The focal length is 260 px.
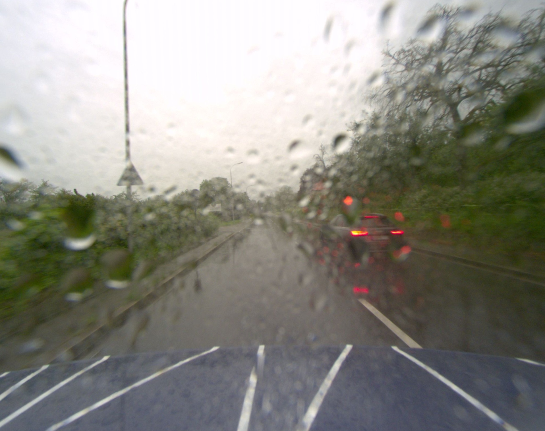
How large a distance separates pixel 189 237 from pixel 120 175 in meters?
6.98

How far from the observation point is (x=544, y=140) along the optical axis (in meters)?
6.33

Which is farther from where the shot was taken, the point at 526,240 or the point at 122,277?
the point at 526,240

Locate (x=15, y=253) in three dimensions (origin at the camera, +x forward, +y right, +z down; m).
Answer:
(4.59, -4.76, 0.69)

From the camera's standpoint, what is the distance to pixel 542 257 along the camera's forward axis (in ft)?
22.9

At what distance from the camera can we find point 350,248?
24.5 feet

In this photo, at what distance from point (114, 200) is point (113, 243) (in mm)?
44056

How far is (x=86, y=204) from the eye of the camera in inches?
1766

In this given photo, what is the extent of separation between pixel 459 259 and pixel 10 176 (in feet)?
286

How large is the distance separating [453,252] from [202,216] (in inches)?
571

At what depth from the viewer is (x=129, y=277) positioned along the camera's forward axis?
261 inches

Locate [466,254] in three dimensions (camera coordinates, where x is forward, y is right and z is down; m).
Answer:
(8.57, 6.19, 1.24)

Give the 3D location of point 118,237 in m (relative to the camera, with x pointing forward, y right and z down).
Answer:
(7.38, -4.51, 0.64)

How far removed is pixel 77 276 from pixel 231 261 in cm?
456

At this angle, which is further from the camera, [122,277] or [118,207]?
[118,207]

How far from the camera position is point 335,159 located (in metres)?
32.5

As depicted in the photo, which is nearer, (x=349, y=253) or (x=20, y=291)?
(x=20, y=291)

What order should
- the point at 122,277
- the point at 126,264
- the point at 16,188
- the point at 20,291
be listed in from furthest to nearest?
the point at 16,188 > the point at 126,264 > the point at 122,277 > the point at 20,291

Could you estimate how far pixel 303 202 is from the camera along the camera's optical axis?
80.2 meters

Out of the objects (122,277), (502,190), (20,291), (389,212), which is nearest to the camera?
(20,291)

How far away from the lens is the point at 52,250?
4.86 meters

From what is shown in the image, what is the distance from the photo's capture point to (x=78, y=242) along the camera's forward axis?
17.7 feet

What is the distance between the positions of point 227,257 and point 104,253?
4248mm
